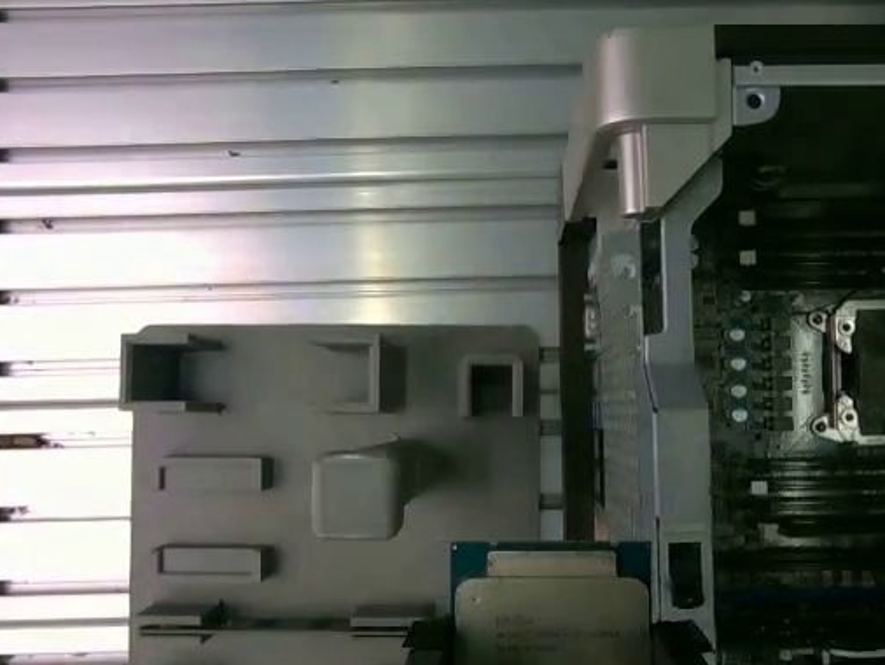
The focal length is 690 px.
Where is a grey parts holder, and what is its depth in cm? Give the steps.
Pixel: (299, 506)
Edges: (132, 522), (538, 513)
Span in pixels = sqrt((538 - 132)^2 + (522 - 513)^2) = 406 px
Physical span: about 21.7 cm
Depth = focal length * physical span / span in pixels = 690 * 21.7 / 406 = 36.9 cm
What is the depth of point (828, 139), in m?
0.274
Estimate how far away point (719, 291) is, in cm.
36.0
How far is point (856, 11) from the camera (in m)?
0.384
